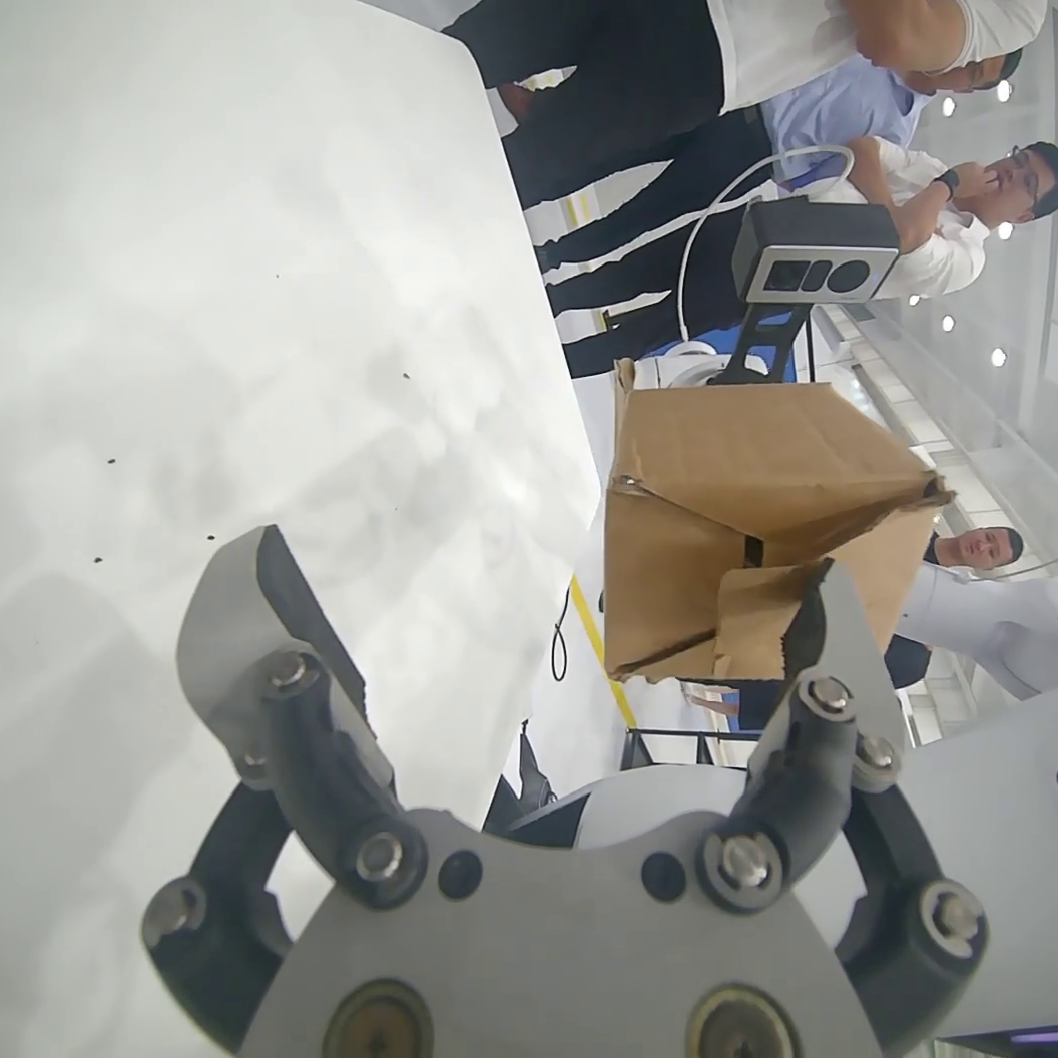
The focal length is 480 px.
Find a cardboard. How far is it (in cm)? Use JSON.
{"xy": [730, 486], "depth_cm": 12.4}
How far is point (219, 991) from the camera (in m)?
0.053
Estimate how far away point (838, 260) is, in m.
0.208
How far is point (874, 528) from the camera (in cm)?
12.5
